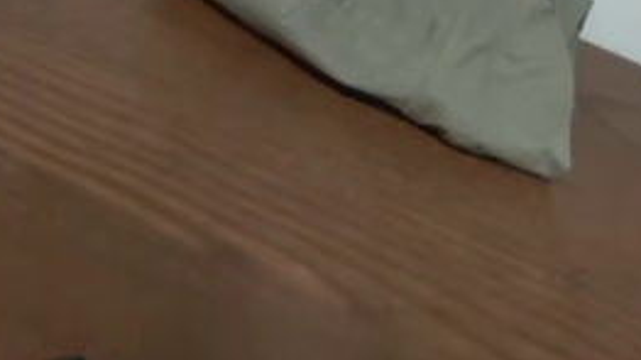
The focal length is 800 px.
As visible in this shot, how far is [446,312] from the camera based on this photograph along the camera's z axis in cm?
34.5

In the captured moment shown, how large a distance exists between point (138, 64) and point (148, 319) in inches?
6.35

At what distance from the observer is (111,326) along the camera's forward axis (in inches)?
11.93

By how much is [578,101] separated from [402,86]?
0.513ft

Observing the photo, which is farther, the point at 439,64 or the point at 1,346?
the point at 439,64

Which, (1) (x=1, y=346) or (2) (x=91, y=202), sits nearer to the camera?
(1) (x=1, y=346)

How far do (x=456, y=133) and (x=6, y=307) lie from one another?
0.23 m

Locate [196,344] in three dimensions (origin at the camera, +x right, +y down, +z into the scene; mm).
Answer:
(-42, 58, 305)

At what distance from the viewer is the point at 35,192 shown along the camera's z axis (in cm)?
34.4

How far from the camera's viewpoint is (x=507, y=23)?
450 millimetres

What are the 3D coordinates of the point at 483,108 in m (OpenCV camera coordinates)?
(0.090, -0.039, 0.432)

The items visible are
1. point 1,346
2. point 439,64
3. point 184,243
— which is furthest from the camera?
point 439,64

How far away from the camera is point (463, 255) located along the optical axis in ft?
1.23

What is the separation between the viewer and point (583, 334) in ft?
1.16

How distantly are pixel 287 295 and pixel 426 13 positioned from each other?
0.20 m

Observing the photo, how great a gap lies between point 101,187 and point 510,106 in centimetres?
21.4

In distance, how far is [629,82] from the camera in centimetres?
56.4

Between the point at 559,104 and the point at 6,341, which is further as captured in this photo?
the point at 559,104

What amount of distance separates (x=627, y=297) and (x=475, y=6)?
0.19 meters

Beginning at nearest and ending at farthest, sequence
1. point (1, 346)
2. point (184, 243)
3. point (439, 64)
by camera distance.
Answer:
point (1, 346), point (184, 243), point (439, 64)

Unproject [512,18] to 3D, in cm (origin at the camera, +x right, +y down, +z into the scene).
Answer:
(11.3, -9.5, 45.3)

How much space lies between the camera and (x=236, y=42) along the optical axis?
0.46 metres

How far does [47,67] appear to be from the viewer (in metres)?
0.40
